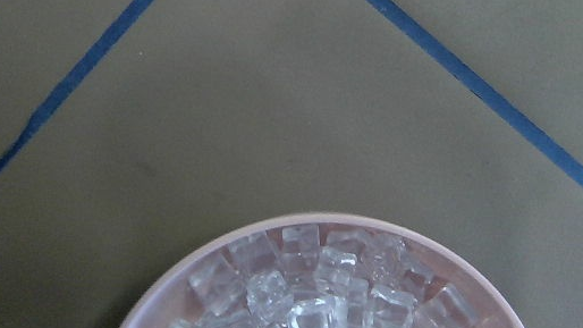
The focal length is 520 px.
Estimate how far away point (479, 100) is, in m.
0.324
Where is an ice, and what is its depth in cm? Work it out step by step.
Location: (216, 283)
Edges: (197, 298), (235, 270)
Apparent size = √((235 - 197)² + (298 - 270)²) = 47 px
Real size ≈ 2.4 cm
Distance = focal length × real size / apparent size = 520 × 2.4 / 47 = 26.6 cm
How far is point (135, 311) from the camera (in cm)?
22.6
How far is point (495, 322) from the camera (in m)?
0.246
